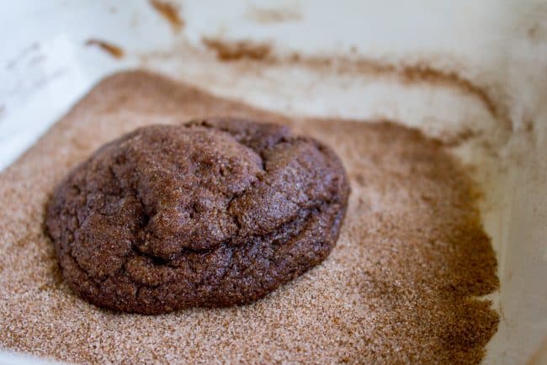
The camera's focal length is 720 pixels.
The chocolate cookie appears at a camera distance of 17 cm.
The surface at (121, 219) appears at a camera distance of 18 cm.
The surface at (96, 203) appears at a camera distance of 18 cm.
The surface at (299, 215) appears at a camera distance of 18 cm.
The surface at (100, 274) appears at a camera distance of 17 cm.
